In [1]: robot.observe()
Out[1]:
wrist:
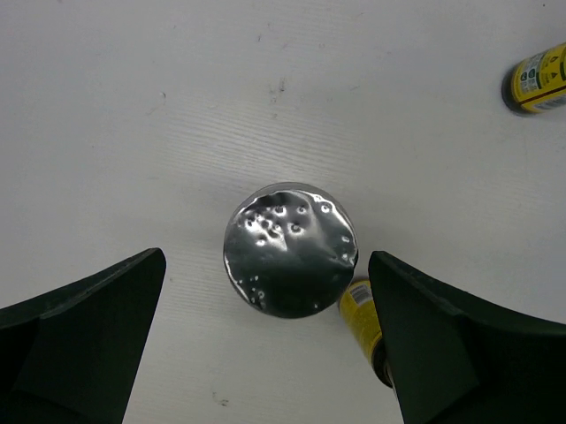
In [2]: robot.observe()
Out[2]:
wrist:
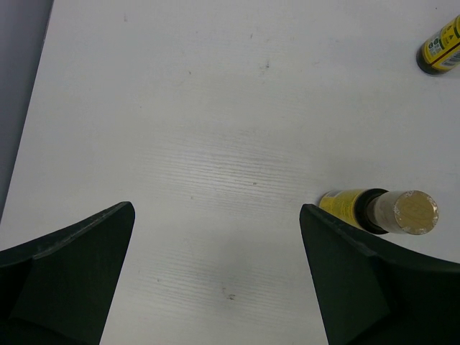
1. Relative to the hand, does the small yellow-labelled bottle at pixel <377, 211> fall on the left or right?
Relative to my fingers, the small yellow-labelled bottle at pixel <377, 211> is on my right.
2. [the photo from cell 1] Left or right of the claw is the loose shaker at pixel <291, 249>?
To grasp the loose shaker at pixel <291, 249>, the jaws have to slide right.
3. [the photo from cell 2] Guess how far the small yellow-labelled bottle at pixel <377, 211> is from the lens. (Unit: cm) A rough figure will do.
The small yellow-labelled bottle at pixel <377, 211> sits 19cm from the camera.
